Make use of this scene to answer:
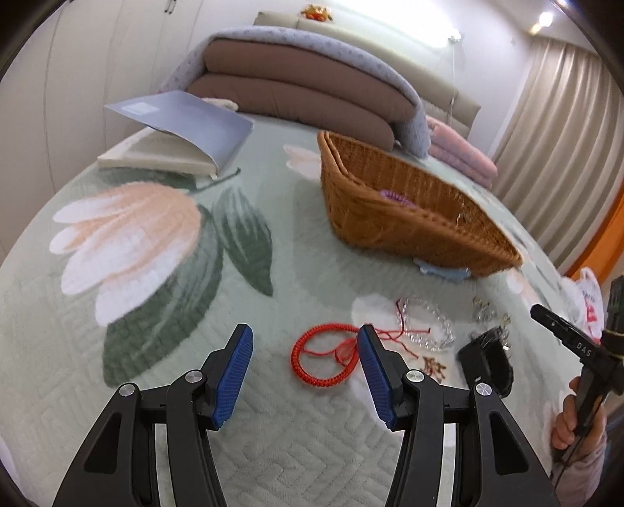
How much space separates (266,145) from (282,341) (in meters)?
0.343

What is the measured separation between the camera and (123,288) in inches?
4.91

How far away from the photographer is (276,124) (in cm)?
50.9

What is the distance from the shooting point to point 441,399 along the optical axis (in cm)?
6.1

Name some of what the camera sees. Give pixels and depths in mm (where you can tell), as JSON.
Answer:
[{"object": "brown wicker basket", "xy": [410, 218], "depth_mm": 168}, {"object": "light blue clip", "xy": [443, 271], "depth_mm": 235}, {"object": "black watch", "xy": [486, 359], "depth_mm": 140}, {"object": "clear bead bracelet", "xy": [427, 324]}, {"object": "open grey folder", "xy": [183, 124], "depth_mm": 235}, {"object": "red woven bracelet", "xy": [324, 359]}]

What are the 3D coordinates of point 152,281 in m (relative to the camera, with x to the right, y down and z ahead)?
(-0.103, 0.010, 0.137)

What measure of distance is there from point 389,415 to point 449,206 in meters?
0.390

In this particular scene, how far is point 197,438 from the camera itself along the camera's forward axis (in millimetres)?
48

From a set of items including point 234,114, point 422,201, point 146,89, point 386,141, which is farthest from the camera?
point 146,89

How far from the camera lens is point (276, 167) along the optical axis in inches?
12.05

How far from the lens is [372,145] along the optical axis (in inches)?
24.85

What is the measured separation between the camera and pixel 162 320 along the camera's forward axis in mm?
123

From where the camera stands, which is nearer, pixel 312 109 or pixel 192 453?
pixel 192 453

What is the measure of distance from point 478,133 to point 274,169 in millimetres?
2388

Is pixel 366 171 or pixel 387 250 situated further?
pixel 366 171

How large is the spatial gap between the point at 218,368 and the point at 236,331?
1.15 inches

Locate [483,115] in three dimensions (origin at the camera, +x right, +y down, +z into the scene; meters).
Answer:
(1.638, -1.410, 1.448)

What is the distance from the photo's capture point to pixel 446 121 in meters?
1.461
